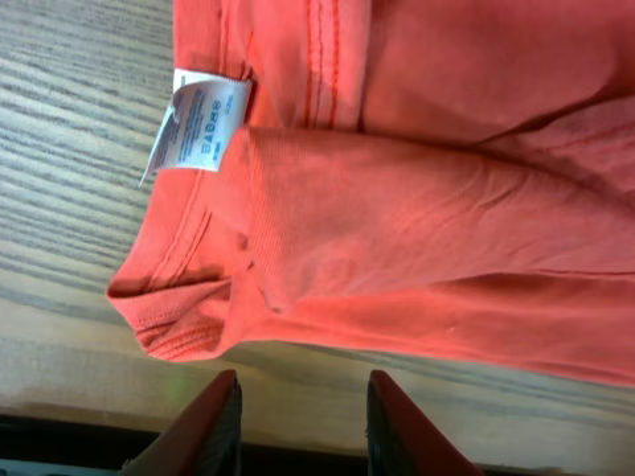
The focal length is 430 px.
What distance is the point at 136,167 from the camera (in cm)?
15.9

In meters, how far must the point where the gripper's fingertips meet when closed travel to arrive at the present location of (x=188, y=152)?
0.088

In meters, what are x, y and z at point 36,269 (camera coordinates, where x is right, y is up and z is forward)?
(-0.126, -0.014, 0.188)

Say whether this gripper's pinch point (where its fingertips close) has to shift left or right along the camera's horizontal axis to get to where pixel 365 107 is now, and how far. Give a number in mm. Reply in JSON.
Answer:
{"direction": "right", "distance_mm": 20}

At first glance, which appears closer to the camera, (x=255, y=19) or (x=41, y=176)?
(x=255, y=19)

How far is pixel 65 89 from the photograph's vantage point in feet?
0.459

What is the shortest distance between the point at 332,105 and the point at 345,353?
0.147m

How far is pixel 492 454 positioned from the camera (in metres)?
0.336

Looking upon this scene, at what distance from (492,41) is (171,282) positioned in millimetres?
160

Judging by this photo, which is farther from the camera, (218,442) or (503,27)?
(503,27)

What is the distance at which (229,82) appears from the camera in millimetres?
136

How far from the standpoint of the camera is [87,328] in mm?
215

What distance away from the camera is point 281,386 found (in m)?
0.258

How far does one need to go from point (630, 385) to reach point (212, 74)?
0.983ft

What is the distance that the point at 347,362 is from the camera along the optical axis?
246 millimetres

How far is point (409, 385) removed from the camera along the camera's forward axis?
265mm

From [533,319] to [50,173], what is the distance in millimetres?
232

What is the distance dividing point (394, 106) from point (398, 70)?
0.47 inches

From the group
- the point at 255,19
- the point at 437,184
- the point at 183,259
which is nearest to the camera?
the point at 255,19

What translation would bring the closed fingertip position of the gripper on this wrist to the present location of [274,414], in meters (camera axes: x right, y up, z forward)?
(-0.025, -0.081, 0.183)

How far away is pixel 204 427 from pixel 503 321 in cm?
19.5

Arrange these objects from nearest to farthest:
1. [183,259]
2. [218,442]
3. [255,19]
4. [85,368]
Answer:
1. [218,442]
2. [255,19]
3. [183,259]
4. [85,368]

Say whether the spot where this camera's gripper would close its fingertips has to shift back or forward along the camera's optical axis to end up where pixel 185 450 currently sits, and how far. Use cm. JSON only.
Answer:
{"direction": "back", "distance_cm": 3.5}

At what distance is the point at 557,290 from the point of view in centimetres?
20.9

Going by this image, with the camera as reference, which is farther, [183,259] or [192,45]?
[183,259]

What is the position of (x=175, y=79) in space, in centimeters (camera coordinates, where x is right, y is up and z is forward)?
(-4.5, 5.0, 13.4)

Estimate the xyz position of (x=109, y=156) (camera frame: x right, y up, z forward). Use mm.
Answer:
(-77, 30, 156)
